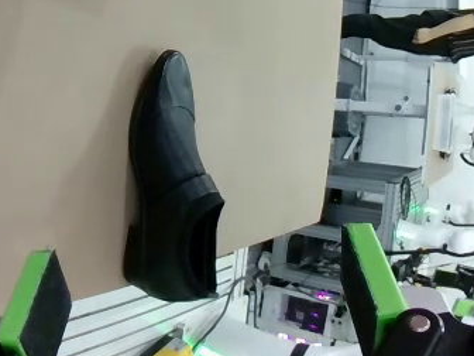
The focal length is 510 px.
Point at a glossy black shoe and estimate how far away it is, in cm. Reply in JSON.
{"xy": [169, 252], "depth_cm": 50.4}
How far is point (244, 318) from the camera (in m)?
1.082
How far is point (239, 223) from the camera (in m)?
0.762
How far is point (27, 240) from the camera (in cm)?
44.3
